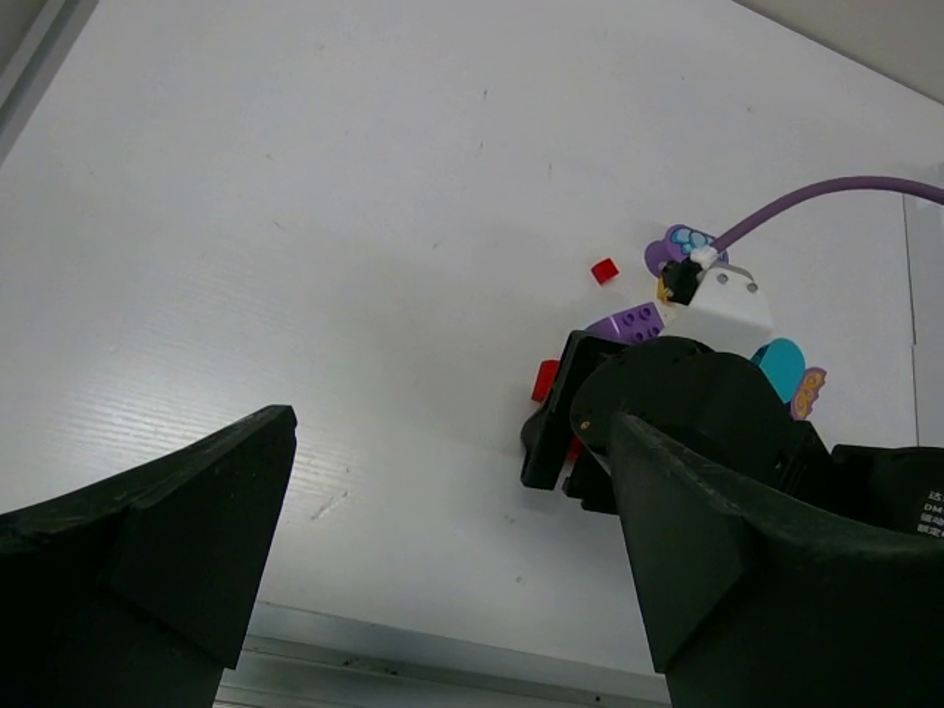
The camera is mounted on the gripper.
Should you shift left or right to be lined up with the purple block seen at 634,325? right
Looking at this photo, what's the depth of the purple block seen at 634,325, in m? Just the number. 0.437
